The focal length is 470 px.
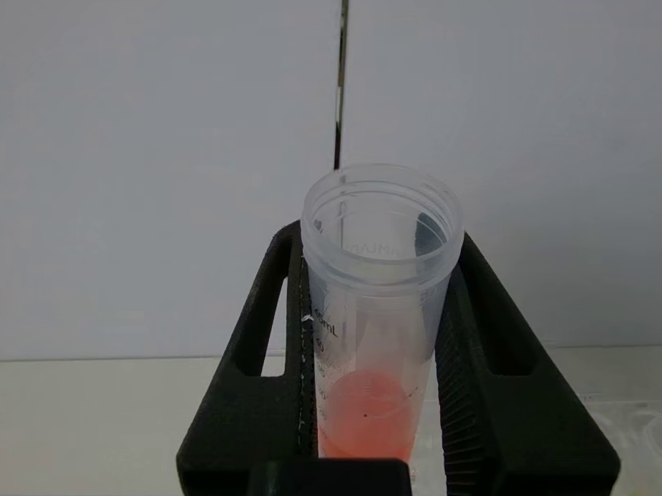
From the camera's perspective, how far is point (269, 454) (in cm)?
6.7

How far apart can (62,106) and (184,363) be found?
0.210 m

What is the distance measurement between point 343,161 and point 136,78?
118mm

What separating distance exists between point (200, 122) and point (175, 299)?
0.456ft

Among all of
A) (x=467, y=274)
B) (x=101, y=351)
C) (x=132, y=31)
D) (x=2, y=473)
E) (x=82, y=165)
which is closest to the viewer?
(x=467, y=274)

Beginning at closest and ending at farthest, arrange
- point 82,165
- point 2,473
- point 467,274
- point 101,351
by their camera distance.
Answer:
point 467,274 < point 82,165 < point 2,473 < point 101,351

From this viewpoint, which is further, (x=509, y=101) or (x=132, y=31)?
(x=509, y=101)

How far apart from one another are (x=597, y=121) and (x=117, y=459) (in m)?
0.367

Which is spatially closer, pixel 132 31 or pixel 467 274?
pixel 467 274

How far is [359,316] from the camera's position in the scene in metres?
0.101

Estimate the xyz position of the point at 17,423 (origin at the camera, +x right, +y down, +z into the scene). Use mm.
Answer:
(-221, 124, 323)

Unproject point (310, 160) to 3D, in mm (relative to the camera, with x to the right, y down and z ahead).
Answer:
(-12, -51, 273)

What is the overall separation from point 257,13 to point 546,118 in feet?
0.550

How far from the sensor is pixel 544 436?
0.069m

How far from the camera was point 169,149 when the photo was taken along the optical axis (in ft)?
0.862

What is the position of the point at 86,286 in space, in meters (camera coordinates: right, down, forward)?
(-0.170, 0.027, 0.322)

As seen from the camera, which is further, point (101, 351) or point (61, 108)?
point (101, 351)

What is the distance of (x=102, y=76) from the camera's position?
0.776 ft

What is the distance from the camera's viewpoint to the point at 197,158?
26.8cm

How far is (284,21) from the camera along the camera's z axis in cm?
22.6

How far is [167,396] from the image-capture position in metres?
0.345

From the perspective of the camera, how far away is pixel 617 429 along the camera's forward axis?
0.337 meters

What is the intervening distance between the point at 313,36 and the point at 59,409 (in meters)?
0.309
